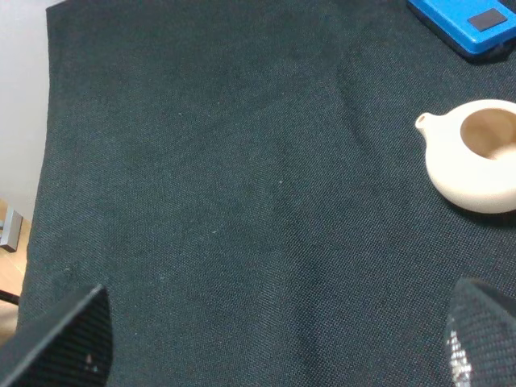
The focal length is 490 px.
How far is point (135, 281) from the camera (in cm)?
38.2
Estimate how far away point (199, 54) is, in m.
0.509
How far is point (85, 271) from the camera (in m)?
0.394
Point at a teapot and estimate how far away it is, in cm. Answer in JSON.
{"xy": [470, 157], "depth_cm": 33.7}
